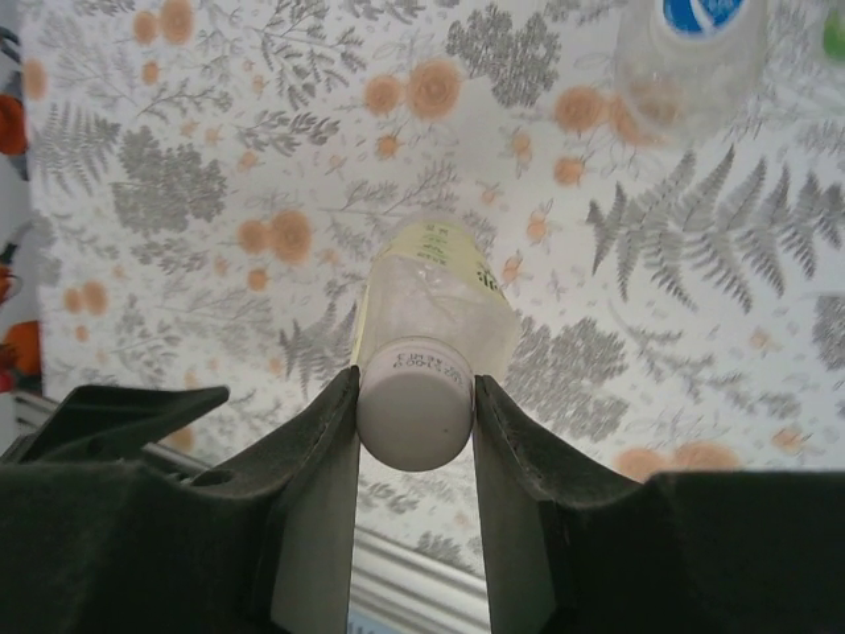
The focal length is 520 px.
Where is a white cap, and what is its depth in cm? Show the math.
Pixel: (415, 399)
Edge pixels: (415, 337), (415, 470)
Apparent size = 470 - 337 = 133 px
Actual size ≈ 3.4 cm
Distance = focal length × actual size / apparent size = 520 × 3.4 / 133 = 13.3 cm
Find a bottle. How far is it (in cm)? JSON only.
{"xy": [436, 326], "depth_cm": 16.1}
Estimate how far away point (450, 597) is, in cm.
45.2
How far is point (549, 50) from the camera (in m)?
0.341
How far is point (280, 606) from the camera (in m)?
0.068
